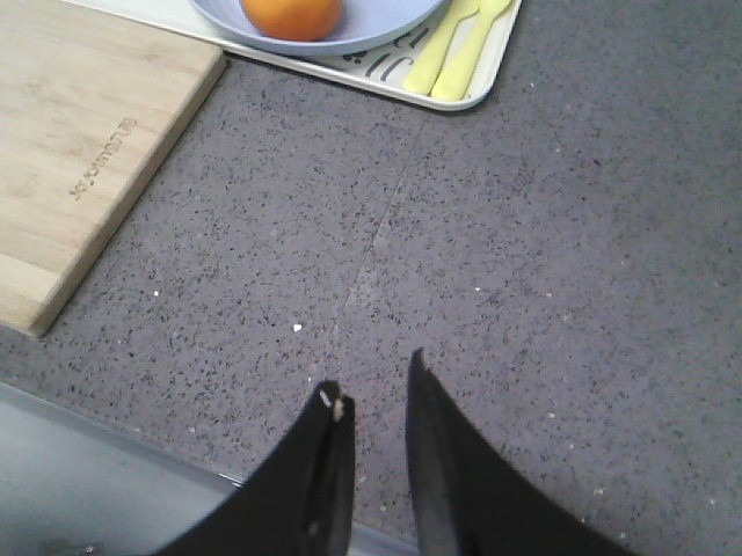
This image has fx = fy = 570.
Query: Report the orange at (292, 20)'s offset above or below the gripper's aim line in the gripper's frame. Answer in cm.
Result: Up: 9.0 centimetres
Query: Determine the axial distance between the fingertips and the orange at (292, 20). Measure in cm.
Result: Around 33.1 centimetres
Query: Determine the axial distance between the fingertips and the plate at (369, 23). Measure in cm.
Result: Around 39.1 centimetres
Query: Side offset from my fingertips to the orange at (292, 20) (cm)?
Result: Left: 5.7 centimetres
